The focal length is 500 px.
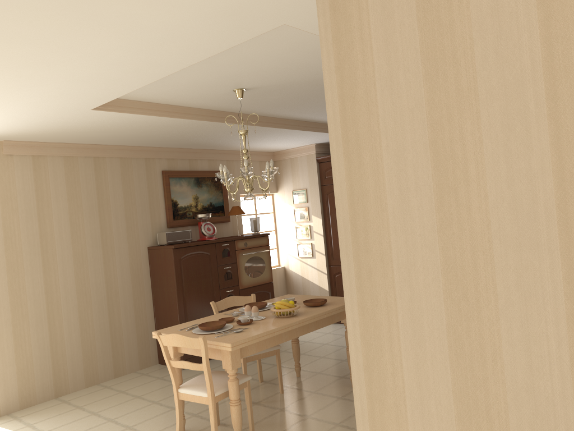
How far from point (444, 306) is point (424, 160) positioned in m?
0.43

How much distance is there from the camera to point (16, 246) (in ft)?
15.3

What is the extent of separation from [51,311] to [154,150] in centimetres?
210

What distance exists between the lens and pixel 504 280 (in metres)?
1.34

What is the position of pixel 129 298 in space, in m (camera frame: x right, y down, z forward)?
(-1.74, 0.92, 5.49)

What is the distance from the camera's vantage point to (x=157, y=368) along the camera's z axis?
18.2ft

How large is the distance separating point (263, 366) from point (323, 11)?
4243 millimetres

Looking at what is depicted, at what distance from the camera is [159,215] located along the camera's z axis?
5850mm

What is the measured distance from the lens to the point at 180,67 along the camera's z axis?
2.96 meters

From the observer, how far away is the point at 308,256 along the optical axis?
7.08 m

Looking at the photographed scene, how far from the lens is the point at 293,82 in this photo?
395 centimetres

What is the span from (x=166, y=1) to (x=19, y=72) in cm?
122

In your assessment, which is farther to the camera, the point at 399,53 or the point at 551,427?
the point at 399,53

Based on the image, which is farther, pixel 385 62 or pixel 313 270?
pixel 313 270

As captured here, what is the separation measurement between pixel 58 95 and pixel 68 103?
223 millimetres

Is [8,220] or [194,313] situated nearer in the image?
[8,220]

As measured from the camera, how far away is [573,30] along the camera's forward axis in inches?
47.0

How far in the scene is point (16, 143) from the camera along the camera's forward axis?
185 inches

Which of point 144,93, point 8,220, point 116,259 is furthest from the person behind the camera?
point 116,259

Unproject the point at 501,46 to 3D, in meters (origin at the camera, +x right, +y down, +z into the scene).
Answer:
(0.56, -0.44, 1.31)

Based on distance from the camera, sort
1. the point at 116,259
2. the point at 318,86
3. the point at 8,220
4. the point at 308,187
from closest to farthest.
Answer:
the point at 318,86 → the point at 8,220 → the point at 116,259 → the point at 308,187

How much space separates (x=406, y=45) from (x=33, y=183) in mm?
4367

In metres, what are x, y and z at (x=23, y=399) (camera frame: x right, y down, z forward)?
(-2.45, 1.70, 4.62)
